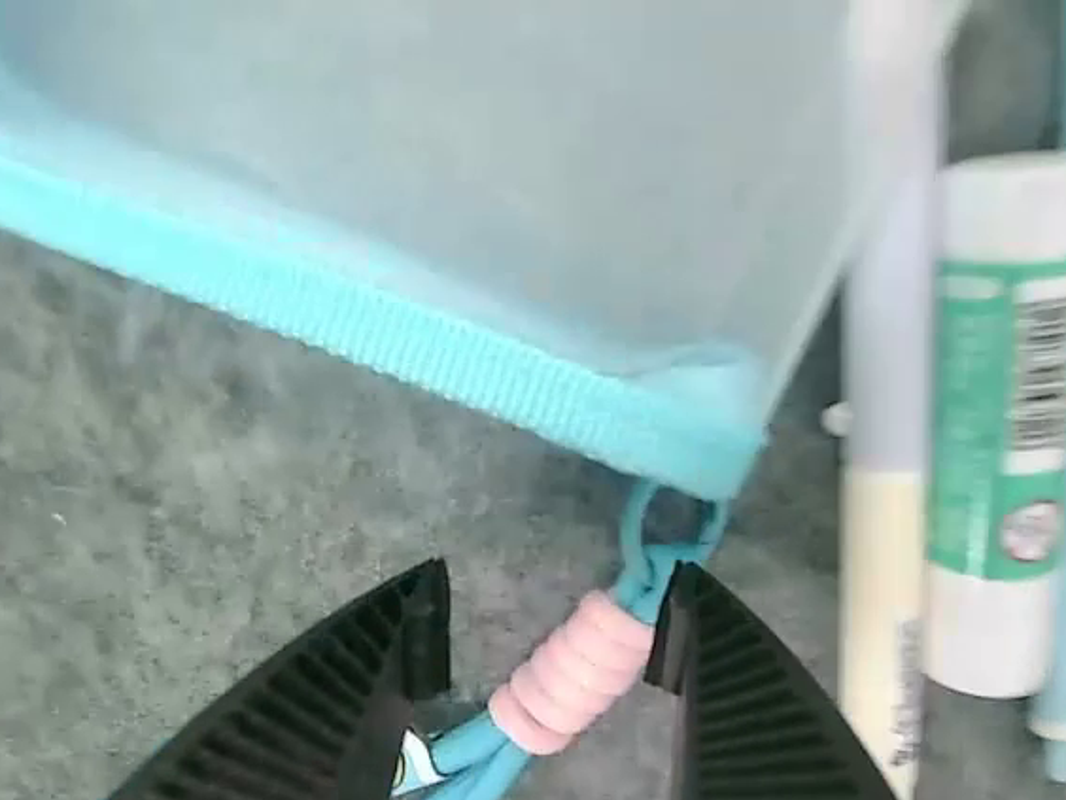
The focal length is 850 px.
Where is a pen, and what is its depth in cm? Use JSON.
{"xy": [879, 566], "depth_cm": 13.4}
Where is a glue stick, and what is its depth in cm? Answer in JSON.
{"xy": [1002, 415], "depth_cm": 12.1}
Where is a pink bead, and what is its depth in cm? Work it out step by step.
Location: (569, 678)
Edge pixels: (540, 643), (608, 708)
Size in pixels = √((608 - 540)² + (708 - 643)²) = 94 px
Actual size ≈ 1.6 cm
Depth = focal length × actual size / size in pixels = 850 × 1.6 / 94 = 14.5 cm
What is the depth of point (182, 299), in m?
0.133
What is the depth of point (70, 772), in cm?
16.4
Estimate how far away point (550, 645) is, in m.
0.149
